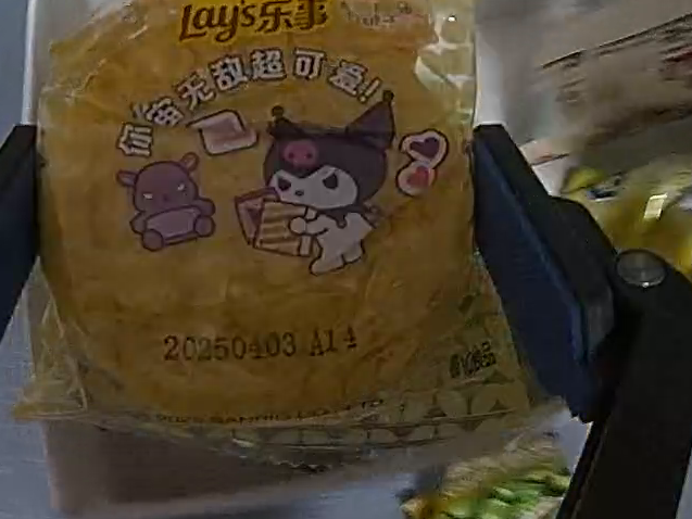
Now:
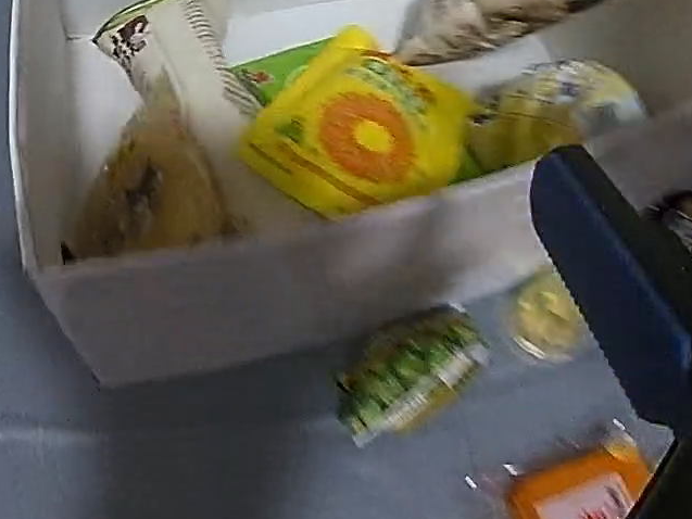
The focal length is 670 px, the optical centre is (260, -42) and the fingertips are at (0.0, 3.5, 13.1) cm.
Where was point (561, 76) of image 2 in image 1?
[689, 177]
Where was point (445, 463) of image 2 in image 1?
out of view
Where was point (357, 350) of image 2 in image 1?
[433, 483]
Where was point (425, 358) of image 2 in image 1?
[514, 505]
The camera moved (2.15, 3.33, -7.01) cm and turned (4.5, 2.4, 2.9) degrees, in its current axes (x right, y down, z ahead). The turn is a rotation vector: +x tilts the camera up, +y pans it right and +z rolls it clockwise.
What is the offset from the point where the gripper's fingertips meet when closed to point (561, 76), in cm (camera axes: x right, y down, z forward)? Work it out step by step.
Match in image 1: (689, 177)
Lens distortion: too large to triangulate
Depth ≈ 28.0 cm
Right of the camera ≈ 13.7 cm
Down from the camera ≈ 5.4 cm
Offset = (right, down, depth) - fingertips = (13.7, 5.4, 28.0) - (0.0, 3.5, 13.1) = (13.7, 1.9, 14.9) cm
Between the fingers? no
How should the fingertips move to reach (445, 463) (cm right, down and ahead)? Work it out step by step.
Match in image 1: out of view, so can't triangulate
Depth ≈ 20.2 cm
Right of the camera ≈ 7.4 cm
Down from the camera ≈ 20.0 cm
Offset = (right, down, depth) - fingertips = (7.4, 20.0, 20.2) - (0.0, 3.5, 13.1) = (7.4, 16.5, 7.1) cm
Between the fingers? no
